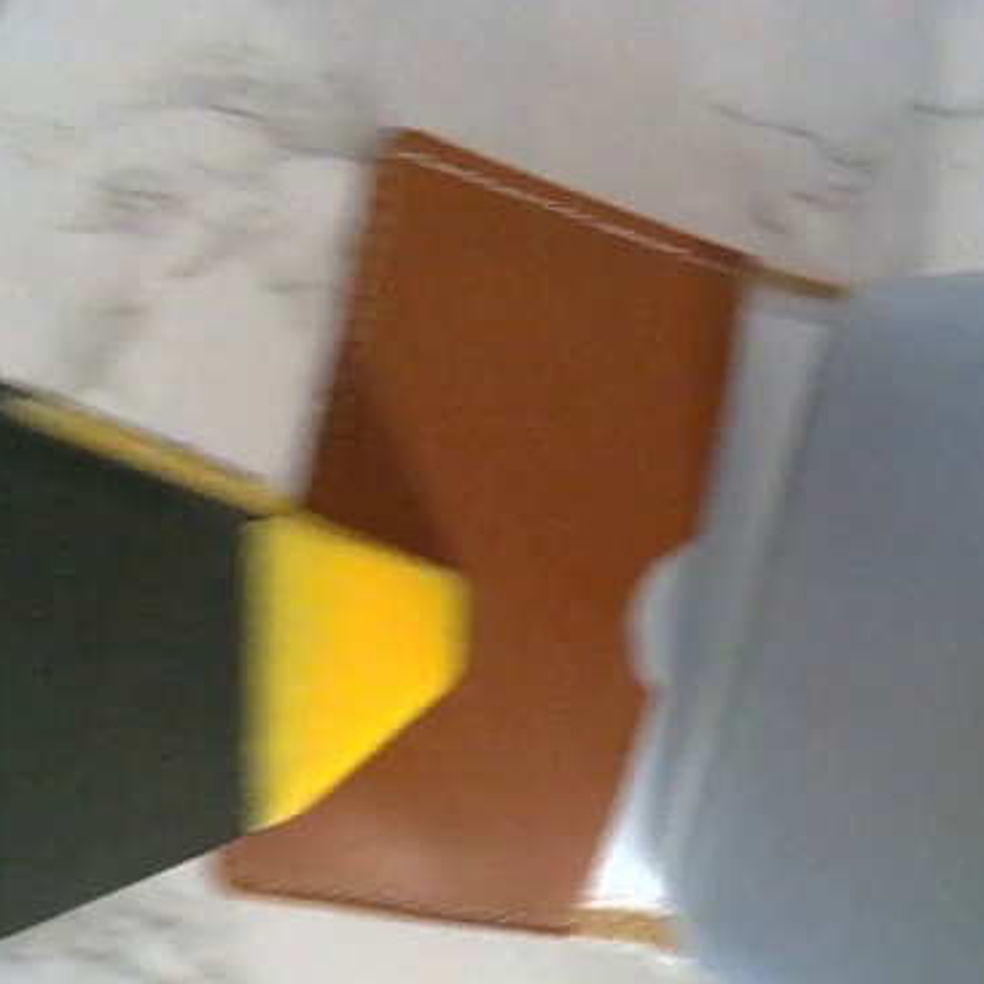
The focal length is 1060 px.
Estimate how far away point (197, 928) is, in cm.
24.1
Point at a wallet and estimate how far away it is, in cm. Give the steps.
Pixel: (539, 506)
Opposite edges: (310, 508), (641, 582)
Span in the image = sqrt((641 - 310)^2 + (582 - 508)^2) = 339 px
True span: about 5.3 cm
Distance = focal length * true span / span in the image = 1060 * 5.3 / 339 = 16.6 cm
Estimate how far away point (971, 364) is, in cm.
13.3
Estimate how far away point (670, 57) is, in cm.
16.6
